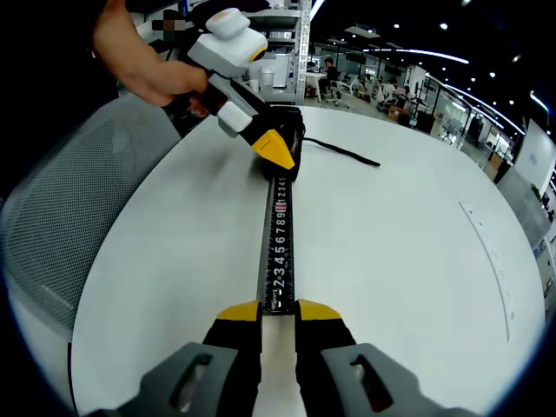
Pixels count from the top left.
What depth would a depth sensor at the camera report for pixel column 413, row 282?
138 mm
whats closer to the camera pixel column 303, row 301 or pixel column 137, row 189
pixel column 303, row 301
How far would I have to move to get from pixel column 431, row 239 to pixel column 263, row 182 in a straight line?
232 mm
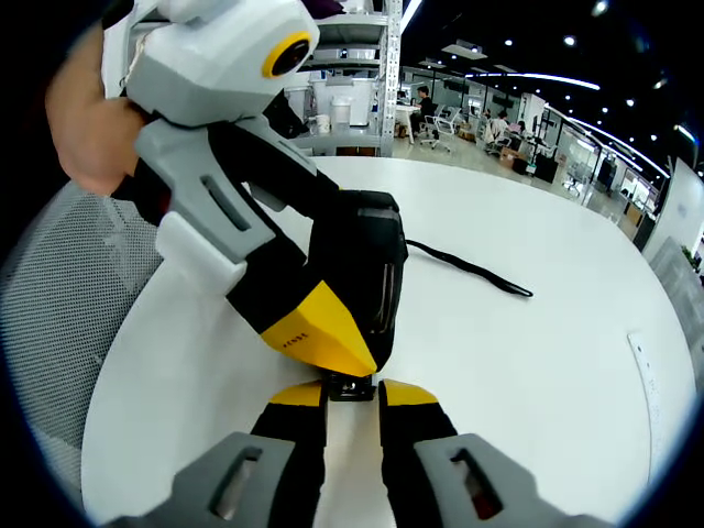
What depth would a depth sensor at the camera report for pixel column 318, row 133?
873 mm
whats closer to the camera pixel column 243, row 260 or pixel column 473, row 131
pixel column 243, row 260
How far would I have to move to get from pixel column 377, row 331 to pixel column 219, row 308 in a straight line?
131 mm
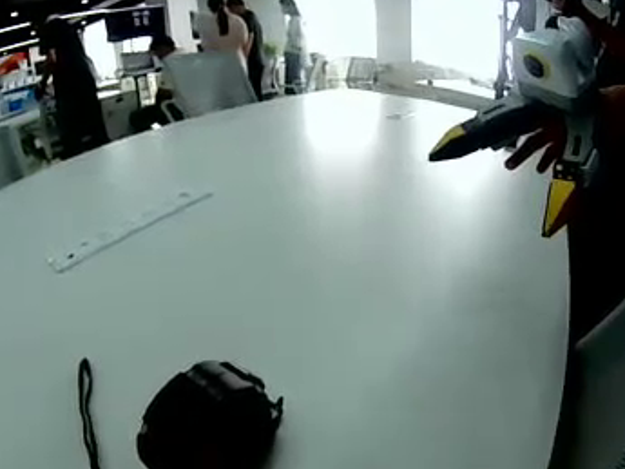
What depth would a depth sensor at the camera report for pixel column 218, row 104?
1601 mm
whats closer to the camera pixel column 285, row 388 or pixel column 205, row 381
pixel column 205, row 381
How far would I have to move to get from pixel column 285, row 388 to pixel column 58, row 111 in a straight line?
3214 mm
